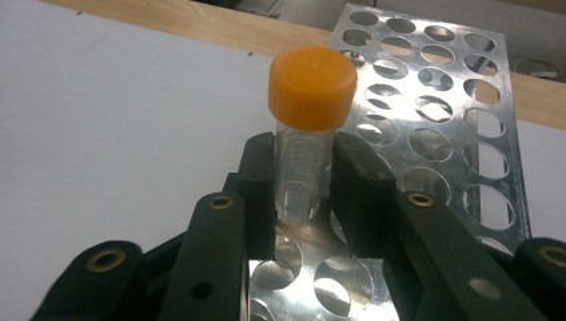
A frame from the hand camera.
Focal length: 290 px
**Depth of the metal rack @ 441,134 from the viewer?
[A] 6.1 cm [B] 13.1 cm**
B

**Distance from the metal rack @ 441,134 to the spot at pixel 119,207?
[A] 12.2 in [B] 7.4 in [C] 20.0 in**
B

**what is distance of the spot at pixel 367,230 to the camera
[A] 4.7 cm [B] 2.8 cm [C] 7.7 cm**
C

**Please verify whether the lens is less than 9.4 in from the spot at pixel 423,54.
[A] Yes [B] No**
A

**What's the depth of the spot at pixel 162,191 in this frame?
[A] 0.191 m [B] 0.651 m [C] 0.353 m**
A

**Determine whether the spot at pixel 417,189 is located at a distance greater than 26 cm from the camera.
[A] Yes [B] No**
B

